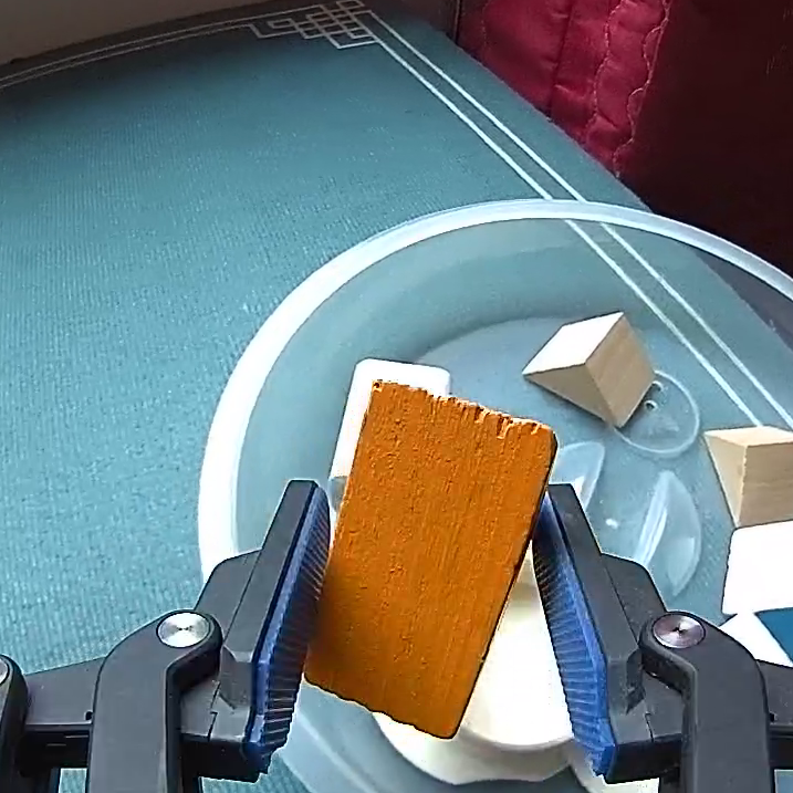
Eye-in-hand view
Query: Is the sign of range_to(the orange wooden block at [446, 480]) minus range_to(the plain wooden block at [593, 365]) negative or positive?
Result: Negative.
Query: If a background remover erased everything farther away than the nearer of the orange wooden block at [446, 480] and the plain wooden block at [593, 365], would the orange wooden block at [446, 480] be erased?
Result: No.
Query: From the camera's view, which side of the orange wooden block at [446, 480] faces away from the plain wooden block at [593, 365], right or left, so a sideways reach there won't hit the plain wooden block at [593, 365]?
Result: Left.
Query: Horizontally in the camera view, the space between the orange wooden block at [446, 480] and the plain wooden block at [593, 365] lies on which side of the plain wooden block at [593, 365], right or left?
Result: Left.
